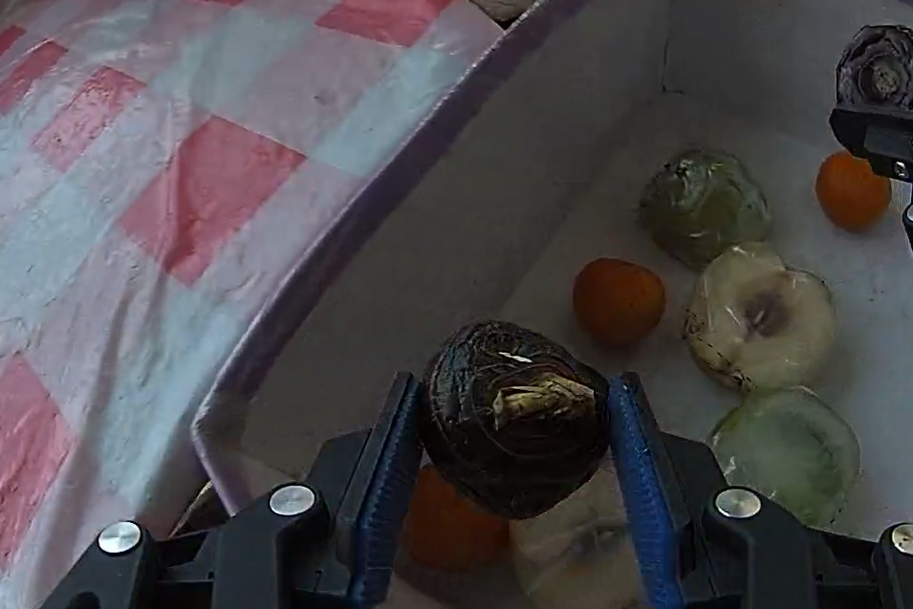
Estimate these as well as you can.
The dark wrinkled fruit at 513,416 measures 40 millimetres across.
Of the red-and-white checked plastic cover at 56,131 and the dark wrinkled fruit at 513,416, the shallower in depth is the dark wrinkled fruit.
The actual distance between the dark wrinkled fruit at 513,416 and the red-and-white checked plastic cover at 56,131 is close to 251 millimetres.
